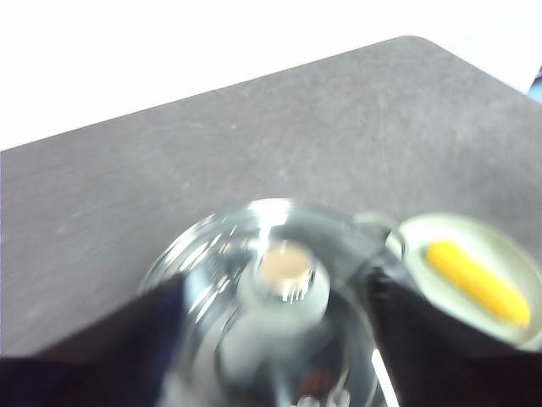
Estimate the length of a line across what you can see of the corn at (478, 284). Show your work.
Real size ≈ 3.8 cm
Edge pixels: (470, 296), (488, 271)
Size in the image = sqrt((488 - 470)^2 + (296 - 271)^2) = 31 px
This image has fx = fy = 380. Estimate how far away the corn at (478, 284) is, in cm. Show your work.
Depth = focal length * real size / size in the image = 380 * 3.8 / 31 = 46.6 cm
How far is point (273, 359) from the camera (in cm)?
34.6
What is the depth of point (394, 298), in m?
0.106
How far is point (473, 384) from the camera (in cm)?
7.3
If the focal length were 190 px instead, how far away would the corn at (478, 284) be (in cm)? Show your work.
Depth = focal length * real size / size in the image = 190 * 3.8 / 31 = 23.3 cm
